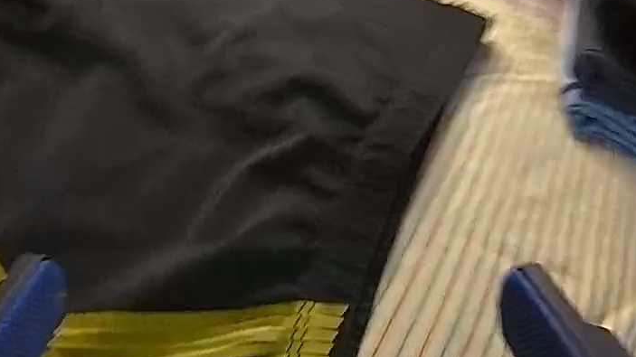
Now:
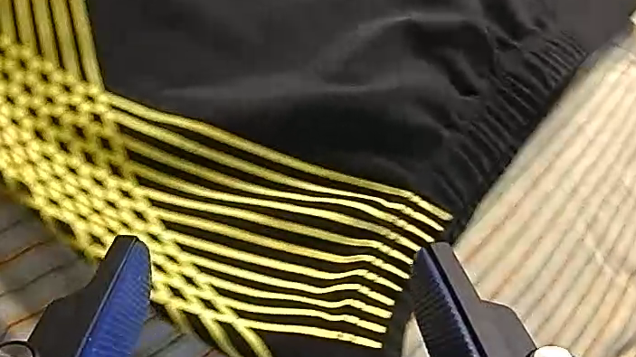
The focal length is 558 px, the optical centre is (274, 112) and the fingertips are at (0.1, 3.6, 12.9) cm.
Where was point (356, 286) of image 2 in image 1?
out of view
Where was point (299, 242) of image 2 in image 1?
out of view
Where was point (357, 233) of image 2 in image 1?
[265, 355]
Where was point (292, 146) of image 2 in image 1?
[191, 303]
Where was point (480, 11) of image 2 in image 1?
[319, 119]
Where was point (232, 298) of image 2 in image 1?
out of view
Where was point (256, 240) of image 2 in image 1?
out of view
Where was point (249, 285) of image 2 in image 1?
out of view
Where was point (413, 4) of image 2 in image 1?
[257, 143]
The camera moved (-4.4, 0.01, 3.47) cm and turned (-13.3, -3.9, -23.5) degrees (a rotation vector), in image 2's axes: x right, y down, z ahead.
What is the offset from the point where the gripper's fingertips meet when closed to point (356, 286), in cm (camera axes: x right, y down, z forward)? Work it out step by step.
Match in image 1: out of view, so can't triangulate
Depth by eye: about 16.2 cm
Right of the camera: about 2.5 cm
Down from the camera: about 5.3 cm
Offset = (right, down, depth) - fingertips = (2.5, 5.3, 16.2) - (0.1, 3.6, 12.9) = (2.4, 1.7, 3.3) cm
If I closed now, would that point be between the fingertips? no
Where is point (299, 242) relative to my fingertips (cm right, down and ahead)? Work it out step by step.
Match in image 1: out of view, so can't triangulate
Depth by eye: about 17.0 cm
Right of the camera = (x - centre x) * depth / focal length = (299 - 274) * 17.0 / 558 = 0.8 cm
Down from the camera = (y - centre y) * depth / focal length = (242 - 112) * 17.0 / 558 = 4.0 cm
Offset = (right, down, depth) - fingertips = (0.8, 4.0, 17.0) - (0.1, 3.6, 12.9) = (0.7, 0.4, 4.1) cm
If I closed now, would that point be between the fingertips? no
